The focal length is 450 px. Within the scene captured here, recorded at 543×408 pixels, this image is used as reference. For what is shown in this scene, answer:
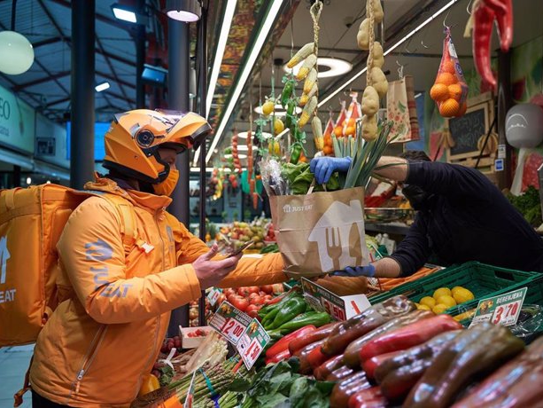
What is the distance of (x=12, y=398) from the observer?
4.78 metres

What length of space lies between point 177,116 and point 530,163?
21.6 feet

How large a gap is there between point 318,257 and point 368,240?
2.23 meters

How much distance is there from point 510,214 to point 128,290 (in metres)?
2.04

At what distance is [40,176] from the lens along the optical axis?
20719 millimetres

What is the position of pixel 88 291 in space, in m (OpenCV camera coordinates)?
(-0.73, 0.35, 1.81)

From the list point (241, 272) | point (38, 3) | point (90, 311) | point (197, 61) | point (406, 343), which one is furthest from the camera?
point (38, 3)

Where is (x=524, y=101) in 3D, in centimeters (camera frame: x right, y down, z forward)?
(413, -167, 733)

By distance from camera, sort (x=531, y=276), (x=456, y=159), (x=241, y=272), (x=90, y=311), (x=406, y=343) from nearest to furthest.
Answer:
1. (x=406, y=343)
2. (x=90, y=311)
3. (x=531, y=276)
4. (x=241, y=272)
5. (x=456, y=159)

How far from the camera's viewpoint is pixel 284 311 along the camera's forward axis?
93.2 inches

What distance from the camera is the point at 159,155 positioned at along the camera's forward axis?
2.13 meters

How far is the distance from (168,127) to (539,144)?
22.2 ft

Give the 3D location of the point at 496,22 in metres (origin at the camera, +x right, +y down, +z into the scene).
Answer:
(0.54, -0.43, 1.08)

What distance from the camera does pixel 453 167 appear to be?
7.64ft

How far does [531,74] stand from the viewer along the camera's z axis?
7135 millimetres

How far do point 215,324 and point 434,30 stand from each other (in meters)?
5.14

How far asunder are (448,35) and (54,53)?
14.4m

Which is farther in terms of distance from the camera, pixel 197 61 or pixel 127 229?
pixel 197 61

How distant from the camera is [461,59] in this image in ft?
24.8

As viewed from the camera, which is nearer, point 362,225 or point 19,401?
point 362,225

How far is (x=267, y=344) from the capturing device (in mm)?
2110

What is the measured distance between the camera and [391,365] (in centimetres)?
114
